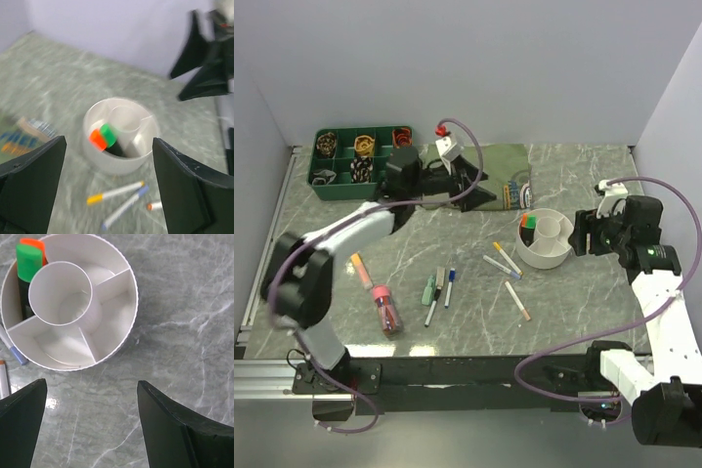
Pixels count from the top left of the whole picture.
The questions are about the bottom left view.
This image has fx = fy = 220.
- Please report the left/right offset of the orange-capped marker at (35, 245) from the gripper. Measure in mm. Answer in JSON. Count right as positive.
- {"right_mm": -58}
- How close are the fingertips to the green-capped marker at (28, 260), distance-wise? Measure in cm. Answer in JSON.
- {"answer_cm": 14.5}
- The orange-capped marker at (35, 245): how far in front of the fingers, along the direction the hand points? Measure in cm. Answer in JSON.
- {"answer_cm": 14.2}
